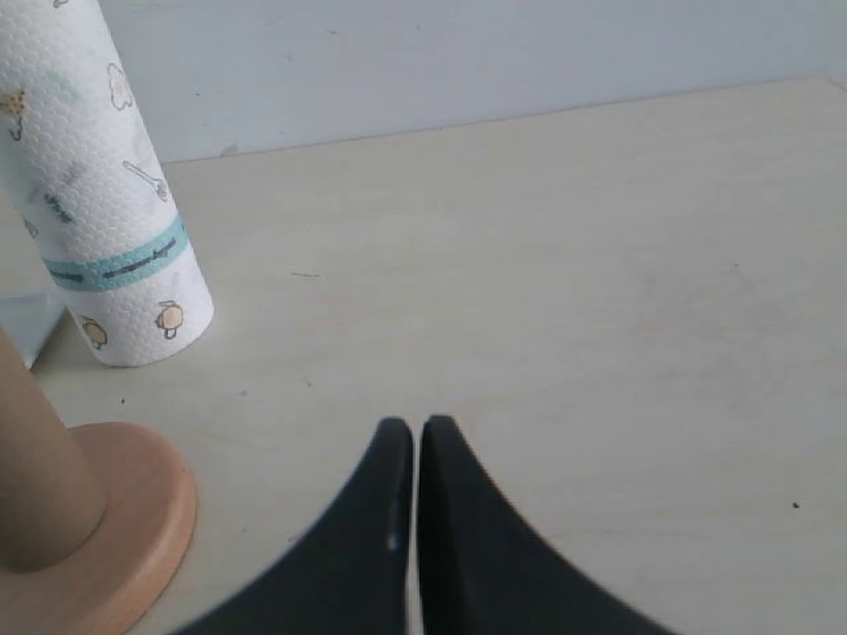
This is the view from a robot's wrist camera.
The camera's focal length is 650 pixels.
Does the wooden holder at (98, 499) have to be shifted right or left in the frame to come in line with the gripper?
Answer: right
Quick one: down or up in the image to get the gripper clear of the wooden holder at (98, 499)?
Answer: up
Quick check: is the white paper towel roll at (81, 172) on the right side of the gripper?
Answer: No
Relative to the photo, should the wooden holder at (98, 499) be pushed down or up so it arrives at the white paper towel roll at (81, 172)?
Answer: up
